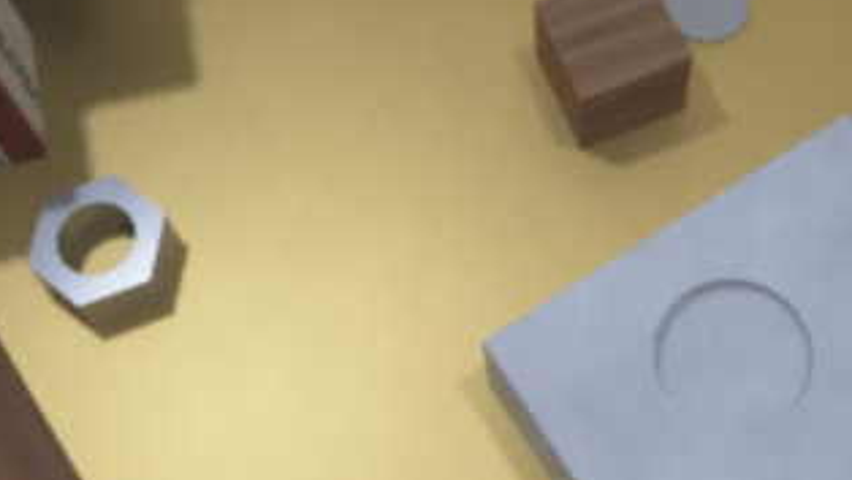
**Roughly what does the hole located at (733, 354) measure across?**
3.8 cm

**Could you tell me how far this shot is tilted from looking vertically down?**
22 degrees

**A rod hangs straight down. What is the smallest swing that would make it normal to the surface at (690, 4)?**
0 degrees

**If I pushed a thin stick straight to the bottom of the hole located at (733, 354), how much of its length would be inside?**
0.5 cm

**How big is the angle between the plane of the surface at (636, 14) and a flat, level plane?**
0 degrees

